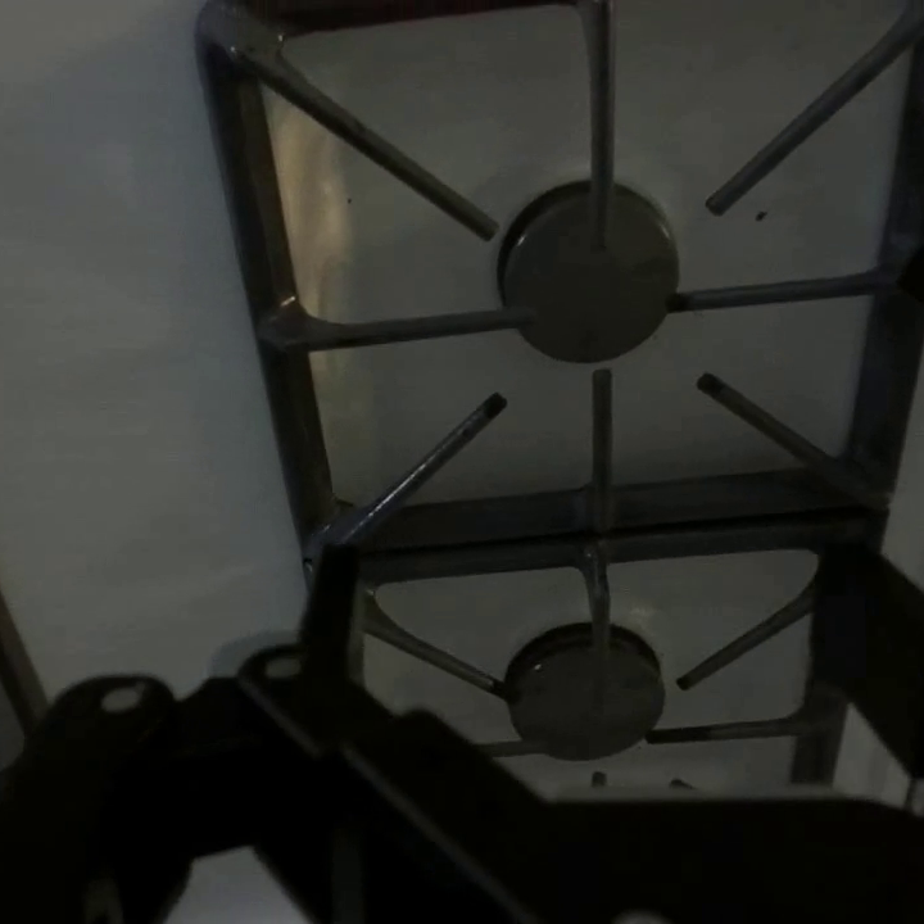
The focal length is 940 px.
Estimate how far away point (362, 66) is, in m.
0.330
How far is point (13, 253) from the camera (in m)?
0.356
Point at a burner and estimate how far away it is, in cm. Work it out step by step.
Location: (583, 720)
Endpoints: (510, 706), (660, 676)
Size in pixels = √((660 − 510)² + (706 − 676)²) = 153 px
Real size ≈ 7.6 cm
Distance = focal length × real size ÷ size in pixels = 940 × 7.6 ÷ 153 = 46.7 cm
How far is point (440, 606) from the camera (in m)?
0.458
